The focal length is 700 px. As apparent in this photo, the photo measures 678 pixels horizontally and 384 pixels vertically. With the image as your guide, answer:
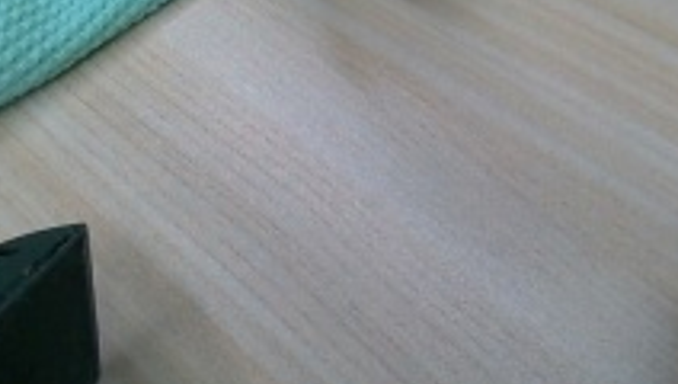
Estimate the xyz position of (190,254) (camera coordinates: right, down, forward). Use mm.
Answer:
(-23, 10, 107)

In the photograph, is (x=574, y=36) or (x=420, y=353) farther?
(x=574, y=36)

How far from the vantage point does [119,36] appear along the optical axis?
128 mm

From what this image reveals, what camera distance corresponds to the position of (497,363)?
99 millimetres

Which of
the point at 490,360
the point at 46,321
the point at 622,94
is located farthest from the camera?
the point at 622,94

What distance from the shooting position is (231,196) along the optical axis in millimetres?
112

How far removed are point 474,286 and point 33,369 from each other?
0.06 metres

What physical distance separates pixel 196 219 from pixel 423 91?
0.146ft

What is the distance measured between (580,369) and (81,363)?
67mm

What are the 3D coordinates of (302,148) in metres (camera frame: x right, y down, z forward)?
(-0.006, -0.007, 0.116)

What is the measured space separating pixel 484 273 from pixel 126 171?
2.35 inches

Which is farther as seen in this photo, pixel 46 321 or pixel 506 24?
pixel 506 24

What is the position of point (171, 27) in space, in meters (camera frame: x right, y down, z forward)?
(-0.031, -0.030, 0.128)

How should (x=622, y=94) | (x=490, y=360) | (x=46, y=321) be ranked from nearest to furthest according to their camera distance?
(x=46, y=321)
(x=490, y=360)
(x=622, y=94)

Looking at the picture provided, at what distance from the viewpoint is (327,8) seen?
0.13 m

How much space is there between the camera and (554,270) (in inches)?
4.14

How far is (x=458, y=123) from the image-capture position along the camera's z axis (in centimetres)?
11.8

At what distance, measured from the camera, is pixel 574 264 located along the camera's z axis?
10.6 centimetres

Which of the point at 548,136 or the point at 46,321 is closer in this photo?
the point at 46,321

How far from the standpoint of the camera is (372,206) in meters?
0.11

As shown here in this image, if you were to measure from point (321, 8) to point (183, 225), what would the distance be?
49 mm

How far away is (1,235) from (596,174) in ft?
0.31

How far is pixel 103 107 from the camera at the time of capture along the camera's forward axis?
12.0 centimetres
